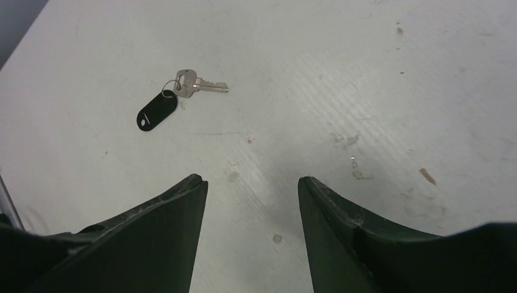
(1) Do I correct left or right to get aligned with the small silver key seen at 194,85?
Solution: left
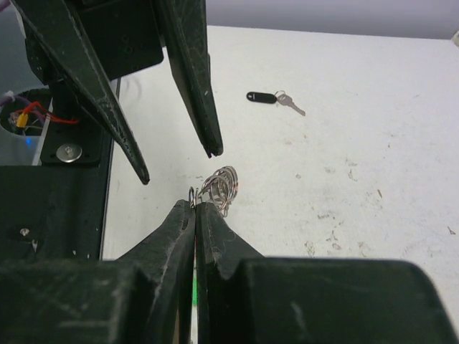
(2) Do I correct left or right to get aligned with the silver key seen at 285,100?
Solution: right
